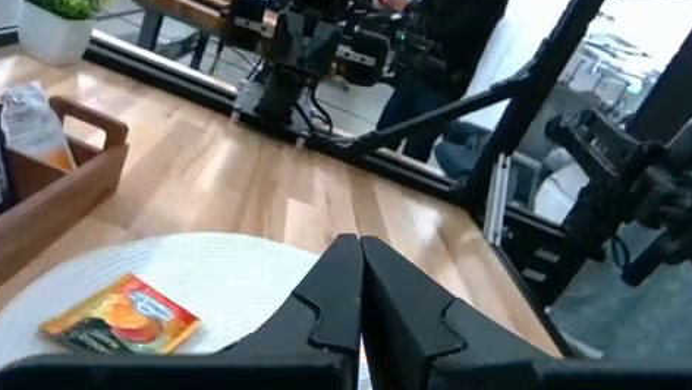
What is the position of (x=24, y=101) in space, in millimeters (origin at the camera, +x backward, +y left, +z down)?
(-355, 252, -73)

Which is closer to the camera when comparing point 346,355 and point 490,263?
point 346,355

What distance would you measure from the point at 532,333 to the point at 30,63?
700mm

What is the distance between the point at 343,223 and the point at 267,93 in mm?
278

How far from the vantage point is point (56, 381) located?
34mm

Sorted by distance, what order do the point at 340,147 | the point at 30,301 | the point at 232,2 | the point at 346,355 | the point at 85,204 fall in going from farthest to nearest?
the point at 340,147 → the point at 232,2 → the point at 85,204 → the point at 30,301 → the point at 346,355

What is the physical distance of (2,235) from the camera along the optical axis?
0.892ft

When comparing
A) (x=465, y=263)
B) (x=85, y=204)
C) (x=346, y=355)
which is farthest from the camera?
(x=465, y=263)

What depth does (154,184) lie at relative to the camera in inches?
18.69

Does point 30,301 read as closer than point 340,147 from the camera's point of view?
Yes

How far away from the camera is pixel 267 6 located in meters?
0.556

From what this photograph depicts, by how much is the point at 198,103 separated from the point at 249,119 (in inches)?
3.36

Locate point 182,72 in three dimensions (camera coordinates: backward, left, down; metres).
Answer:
(-0.757, 0.268, -0.200)

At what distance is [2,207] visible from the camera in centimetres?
32.2

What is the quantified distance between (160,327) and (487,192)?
0.633 m

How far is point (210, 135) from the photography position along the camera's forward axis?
0.639m

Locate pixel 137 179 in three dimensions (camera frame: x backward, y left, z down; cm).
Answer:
(-46.6, 21.0, -1.6)

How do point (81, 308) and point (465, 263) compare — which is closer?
point (81, 308)

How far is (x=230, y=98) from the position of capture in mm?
758

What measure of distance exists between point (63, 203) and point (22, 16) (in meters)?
0.405

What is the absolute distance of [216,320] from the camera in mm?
321

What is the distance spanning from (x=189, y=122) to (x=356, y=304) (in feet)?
2.060

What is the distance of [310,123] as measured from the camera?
76.2cm
